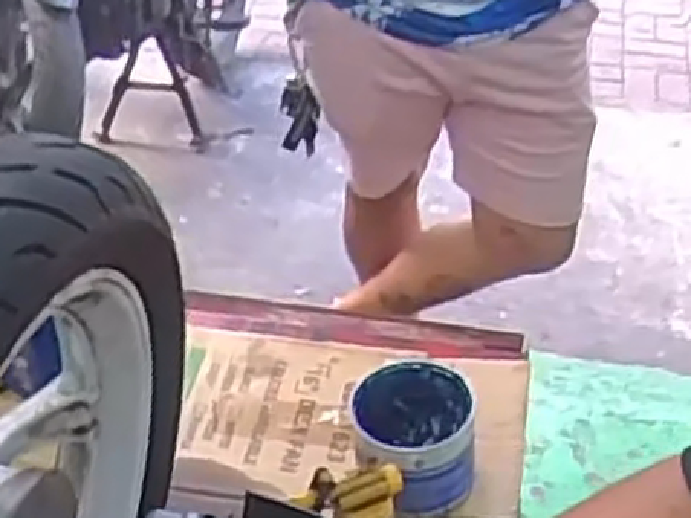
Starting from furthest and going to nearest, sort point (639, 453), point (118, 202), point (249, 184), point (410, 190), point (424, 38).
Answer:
point (249, 184) → point (639, 453) → point (410, 190) → point (424, 38) → point (118, 202)

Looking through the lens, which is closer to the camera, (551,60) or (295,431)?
(295,431)

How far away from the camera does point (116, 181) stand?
57.5cm

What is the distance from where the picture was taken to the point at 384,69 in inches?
55.69

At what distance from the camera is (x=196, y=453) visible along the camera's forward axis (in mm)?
1019

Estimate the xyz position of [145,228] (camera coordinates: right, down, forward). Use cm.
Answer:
(-10.4, -1.6, 61.2)

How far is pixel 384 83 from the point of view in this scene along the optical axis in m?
1.426

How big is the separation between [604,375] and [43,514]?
1.651 m

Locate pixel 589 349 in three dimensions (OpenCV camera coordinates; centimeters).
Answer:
(48.4, 17.9, 223.8)

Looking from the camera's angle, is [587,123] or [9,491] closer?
[9,491]

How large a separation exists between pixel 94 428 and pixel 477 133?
852 mm

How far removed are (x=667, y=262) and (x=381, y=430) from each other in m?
1.682

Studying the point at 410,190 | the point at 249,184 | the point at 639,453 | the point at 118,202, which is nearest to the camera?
the point at 118,202

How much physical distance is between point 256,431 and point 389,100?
1.913 ft

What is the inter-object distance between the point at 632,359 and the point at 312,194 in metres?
0.888

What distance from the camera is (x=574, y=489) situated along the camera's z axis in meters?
1.870

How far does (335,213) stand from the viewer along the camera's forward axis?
2.651 m

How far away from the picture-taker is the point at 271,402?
3.487 ft

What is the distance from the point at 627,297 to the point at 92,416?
1815 millimetres

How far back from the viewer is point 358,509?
816 mm

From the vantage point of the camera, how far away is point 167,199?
2564 mm

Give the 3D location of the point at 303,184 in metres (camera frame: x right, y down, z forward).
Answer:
(-0.099, -0.178, 2.743)
